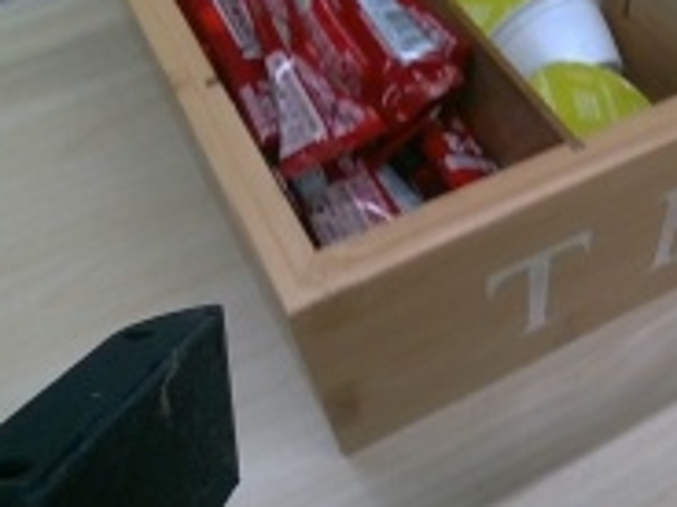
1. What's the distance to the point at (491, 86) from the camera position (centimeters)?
22.4 cm, roughly.
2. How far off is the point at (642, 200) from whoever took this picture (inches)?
Somewhere near 7.9 in.
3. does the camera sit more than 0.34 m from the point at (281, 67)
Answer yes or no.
no
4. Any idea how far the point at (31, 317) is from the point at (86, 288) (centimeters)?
Estimated: 1.9 cm.
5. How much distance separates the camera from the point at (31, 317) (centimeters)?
It's roughly 28.4 cm from the lens.
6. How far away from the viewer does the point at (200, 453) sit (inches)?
Roughly 3.6 in from the viewpoint.
